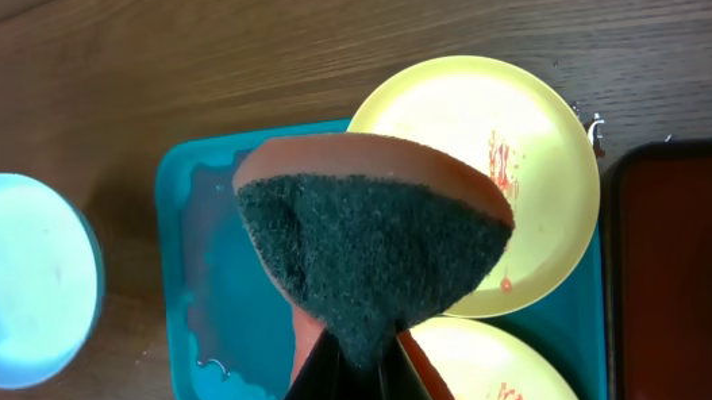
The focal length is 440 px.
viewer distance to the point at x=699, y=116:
0.268 meters
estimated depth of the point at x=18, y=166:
0.618 meters
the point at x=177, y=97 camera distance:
0.468 meters
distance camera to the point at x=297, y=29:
0.395 meters
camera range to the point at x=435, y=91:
0.314 meters
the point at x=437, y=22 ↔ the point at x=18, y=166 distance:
0.618 meters
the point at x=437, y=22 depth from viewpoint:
0.337 meters
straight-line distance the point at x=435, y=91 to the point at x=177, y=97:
0.294 meters
